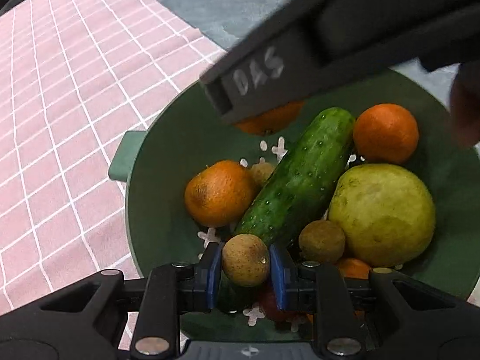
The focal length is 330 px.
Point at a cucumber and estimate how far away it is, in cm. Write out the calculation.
Pixel: (295, 198)
Edges: (279, 164), (331, 198)
Apparent size = √((331 − 279)² + (198 − 164)²) = 62 px
Real size ≈ 3.8 cm
Distance = focal length × real size ÷ apparent size = 330 × 3.8 ÷ 62 = 20.2 cm
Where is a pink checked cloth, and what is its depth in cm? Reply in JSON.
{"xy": [10, 208], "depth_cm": 25.5}
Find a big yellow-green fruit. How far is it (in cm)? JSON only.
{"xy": [382, 206], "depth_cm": 16.7}
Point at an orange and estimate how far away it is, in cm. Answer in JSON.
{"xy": [384, 132], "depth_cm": 18.5}
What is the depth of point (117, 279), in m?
0.09
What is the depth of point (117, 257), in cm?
22.4
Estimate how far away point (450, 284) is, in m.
0.14
